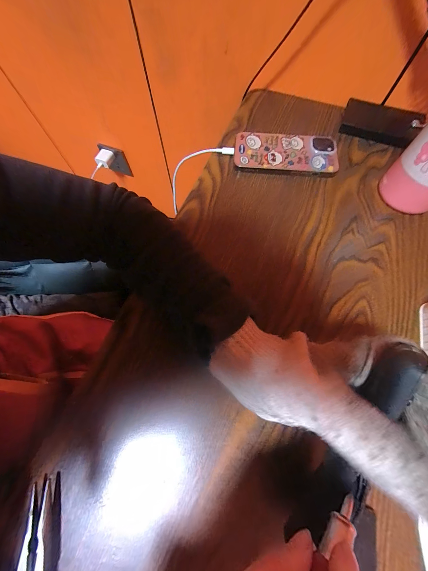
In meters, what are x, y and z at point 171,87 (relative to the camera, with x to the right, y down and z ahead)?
(-0.081, -0.372, 0.406)

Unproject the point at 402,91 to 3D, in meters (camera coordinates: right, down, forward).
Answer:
(0.266, -0.273, 0.304)

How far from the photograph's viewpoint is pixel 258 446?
190 millimetres

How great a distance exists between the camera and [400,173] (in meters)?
0.247

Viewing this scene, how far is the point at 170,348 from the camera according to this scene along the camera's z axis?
217 millimetres

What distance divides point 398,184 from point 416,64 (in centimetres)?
17.3

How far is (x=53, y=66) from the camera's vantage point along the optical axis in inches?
9.10

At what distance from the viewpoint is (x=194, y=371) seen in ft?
0.694

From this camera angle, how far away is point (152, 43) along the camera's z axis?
0.267 m

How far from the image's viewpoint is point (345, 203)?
0.280m

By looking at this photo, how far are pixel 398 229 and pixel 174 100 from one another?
1.592ft

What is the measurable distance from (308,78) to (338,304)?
0.383 meters

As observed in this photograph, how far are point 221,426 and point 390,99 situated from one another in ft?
1.601

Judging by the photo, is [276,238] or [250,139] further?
[250,139]

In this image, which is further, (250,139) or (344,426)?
(250,139)

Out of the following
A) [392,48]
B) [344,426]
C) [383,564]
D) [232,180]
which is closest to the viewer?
[344,426]

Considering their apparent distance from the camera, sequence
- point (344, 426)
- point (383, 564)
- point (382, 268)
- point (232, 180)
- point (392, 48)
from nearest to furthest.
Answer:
point (344, 426)
point (383, 564)
point (382, 268)
point (232, 180)
point (392, 48)

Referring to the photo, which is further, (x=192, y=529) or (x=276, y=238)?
(x=276, y=238)

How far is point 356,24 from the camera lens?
28.8 centimetres

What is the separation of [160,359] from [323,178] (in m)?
0.306

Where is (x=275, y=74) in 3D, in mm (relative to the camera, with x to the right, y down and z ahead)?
(94, -320, 327)

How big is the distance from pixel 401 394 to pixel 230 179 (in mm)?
282

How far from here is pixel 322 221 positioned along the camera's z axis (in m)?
0.273
